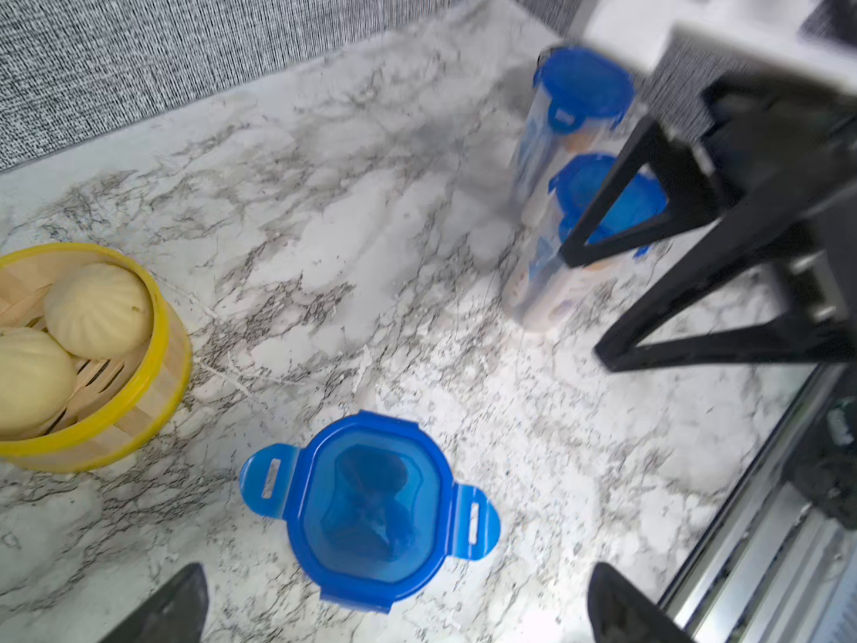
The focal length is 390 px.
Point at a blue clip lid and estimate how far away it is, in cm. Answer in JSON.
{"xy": [370, 500], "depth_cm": 19.0}
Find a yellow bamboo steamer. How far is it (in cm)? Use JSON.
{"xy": [127, 394], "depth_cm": 27.7}
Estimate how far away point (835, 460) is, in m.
0.39
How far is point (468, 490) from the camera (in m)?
0.20
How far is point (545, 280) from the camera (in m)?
0.35
